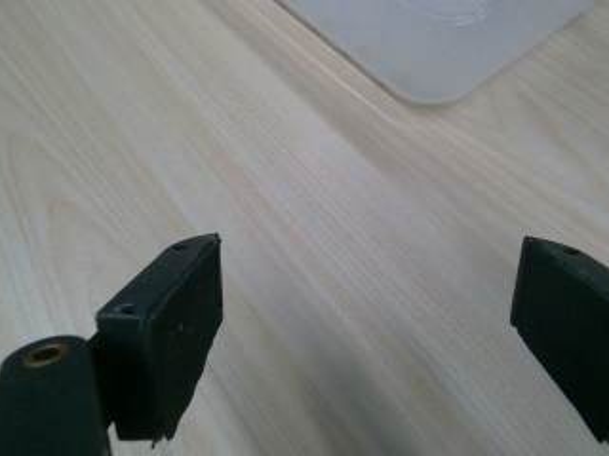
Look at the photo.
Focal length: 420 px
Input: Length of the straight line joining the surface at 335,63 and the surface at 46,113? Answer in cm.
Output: About 13.4 cm, straight-line.
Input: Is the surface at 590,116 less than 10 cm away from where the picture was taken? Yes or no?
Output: no
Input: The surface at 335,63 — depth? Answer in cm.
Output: 19.6 cm, roughly.
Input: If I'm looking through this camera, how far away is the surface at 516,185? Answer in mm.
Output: Roughly 161 mm from the viewpoint.
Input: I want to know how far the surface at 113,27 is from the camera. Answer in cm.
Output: Roughly 21.7 cm from the viewpoint.
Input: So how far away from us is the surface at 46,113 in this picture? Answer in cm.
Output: About 19.2 cm from the camera.
